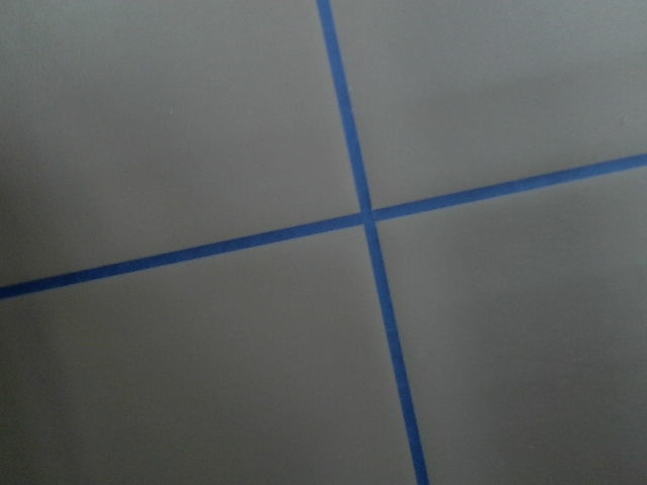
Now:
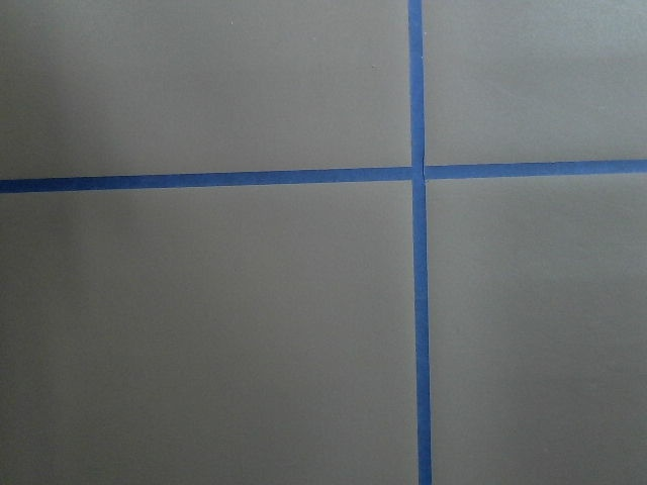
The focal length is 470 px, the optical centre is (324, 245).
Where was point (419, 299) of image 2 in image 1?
[389, 331]
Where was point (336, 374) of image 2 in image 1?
[326, 410]
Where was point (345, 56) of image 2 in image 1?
[281, 122]
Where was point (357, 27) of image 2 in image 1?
[287, 94]
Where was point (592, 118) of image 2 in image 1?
[521, 137]
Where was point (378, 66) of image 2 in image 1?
[313, 126]
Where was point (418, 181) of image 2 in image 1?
[368, 224]
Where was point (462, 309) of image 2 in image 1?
[430, 334]
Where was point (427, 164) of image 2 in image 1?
[374, 207]
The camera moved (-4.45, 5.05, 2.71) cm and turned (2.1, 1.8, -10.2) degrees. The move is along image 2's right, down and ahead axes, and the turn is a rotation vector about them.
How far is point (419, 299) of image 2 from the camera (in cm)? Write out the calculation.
Same point in image 1: (389, 331)
Lens distortion: small
Without the rotation = (389, 331) rotated by (-2.1, -1.8, 10.2) degrees = (357, 357)
Shift in x = 357 − 419 = -62 px
Pixels from centre = 357 − 324 = 33 px
Depth = (focal length × move right − pixels from centre × move ahead) / shift = (470 × (-4.45) − 33 × 2.71) / (-62) = (-2091.5 − 89.43) / (-62) = -2180.93 / (-62) = 35.2 cm
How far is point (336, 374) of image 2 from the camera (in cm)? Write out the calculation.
Same point in image 1: (326, 410)
Lens distortion: small
Without the rotation = (326, 410) rotated by (-2.1, -1.8, 10.2) degrees = (280, 426)
Shift in x = 280 − 336 = -56 px
Pixels from centre = 280 − 324 = -44 px
Depth = (focal length × move right − pixels from centre × move ahead) / shift = (470 × (-4.45) − (-44) × 2.71) / (-56) = (-2091.5 − (-119.24)) / (-56) = -1972.26 / (-56) = 35.2 cm
